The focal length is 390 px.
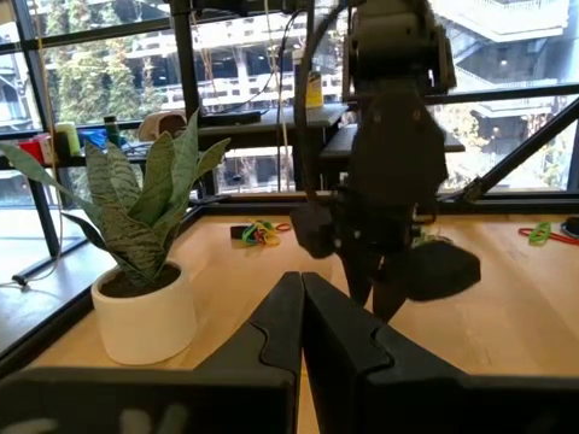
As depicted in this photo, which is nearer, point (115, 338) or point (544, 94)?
point (115, 338)

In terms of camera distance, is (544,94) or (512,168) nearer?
(512,168)

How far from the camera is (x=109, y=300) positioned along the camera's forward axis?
1.152 feet

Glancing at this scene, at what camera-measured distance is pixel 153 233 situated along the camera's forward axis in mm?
350

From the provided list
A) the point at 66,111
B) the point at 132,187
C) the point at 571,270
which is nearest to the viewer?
the point at 132,187

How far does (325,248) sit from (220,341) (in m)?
0.162

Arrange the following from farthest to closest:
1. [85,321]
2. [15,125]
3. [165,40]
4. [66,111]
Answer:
1. [15,125]
2. [66,111]
3. [165,40]
4. [85,321]

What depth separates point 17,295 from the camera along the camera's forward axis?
2389 mm

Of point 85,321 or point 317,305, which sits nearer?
point 317,305

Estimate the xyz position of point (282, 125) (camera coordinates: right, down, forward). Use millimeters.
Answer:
(-21, -249, 1075)

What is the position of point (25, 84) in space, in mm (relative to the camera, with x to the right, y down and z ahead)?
(-2531, -1272, 3520)

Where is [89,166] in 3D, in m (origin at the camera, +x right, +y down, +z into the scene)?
(-0.213, -0.054, 0.399)

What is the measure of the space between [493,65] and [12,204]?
481.3 centimetres

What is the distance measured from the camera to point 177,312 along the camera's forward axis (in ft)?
1.252

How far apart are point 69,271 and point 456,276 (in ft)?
9.731

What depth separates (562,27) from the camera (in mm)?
2554

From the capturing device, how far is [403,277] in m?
0.310

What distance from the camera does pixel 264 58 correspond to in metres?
2.310

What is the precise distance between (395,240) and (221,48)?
2.308m

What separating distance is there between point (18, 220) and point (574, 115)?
15.425ft

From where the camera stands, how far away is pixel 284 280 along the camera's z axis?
0.097 metres

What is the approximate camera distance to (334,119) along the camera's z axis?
111.5cm

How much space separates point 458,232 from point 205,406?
0.675 m
